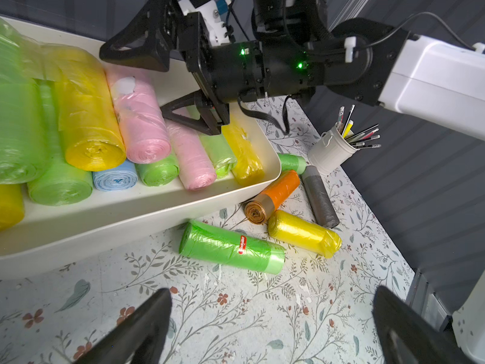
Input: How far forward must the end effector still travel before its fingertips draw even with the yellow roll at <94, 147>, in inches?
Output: 5.2
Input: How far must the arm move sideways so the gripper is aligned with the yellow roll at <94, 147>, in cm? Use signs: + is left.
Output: 17.4
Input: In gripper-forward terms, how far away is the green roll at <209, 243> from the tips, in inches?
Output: 5.3
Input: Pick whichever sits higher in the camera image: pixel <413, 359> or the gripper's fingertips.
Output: the gripper's fingertips
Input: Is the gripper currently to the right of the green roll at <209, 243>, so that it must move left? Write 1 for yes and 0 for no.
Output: 1
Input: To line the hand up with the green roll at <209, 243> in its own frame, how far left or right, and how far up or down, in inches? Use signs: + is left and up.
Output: 3.0, -3.6
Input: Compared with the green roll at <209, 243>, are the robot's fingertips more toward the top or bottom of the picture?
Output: bottom
